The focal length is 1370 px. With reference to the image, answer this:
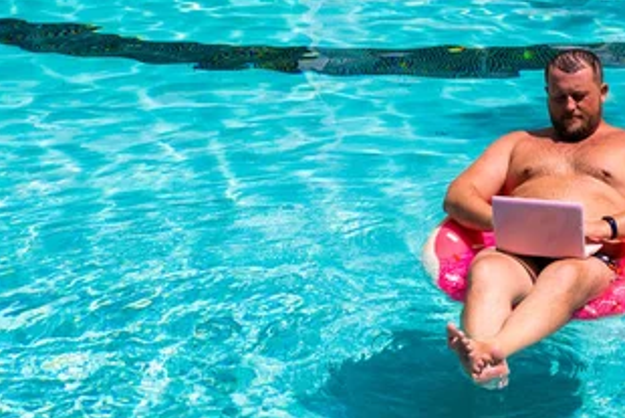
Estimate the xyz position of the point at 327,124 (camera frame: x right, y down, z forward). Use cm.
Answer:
(8, -47, 759)

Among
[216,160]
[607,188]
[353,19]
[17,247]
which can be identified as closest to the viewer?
[607,188]

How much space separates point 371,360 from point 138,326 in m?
0.93

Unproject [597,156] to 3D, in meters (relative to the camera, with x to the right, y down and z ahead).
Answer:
(1.02, -0.19, 4.88)

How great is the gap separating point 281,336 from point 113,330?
625 mm

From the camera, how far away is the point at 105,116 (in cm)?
790

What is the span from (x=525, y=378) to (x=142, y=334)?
1428 millimetres

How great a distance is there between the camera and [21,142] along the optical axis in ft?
24.4

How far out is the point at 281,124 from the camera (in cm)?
761

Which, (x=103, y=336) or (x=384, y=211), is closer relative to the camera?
(x=103, y=336)

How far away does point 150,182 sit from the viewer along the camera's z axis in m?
6.74

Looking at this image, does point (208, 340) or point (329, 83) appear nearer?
point (208, 340)

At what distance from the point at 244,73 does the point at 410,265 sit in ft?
11.1

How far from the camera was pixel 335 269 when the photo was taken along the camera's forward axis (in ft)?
18.1

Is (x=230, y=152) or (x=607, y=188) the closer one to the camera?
(x=607, y=188)

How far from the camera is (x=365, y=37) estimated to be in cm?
945

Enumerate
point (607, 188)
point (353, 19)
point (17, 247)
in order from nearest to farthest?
point (607, 188), point (17, 247), point (353, 19)

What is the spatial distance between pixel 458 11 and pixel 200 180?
3.93m

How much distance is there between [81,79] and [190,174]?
6.96 ft

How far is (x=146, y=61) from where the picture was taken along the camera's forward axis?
903cm

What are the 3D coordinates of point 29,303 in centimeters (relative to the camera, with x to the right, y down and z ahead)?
(-109, 37, 536)

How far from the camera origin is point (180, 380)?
4677mm

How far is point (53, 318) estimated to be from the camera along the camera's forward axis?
5210 mm
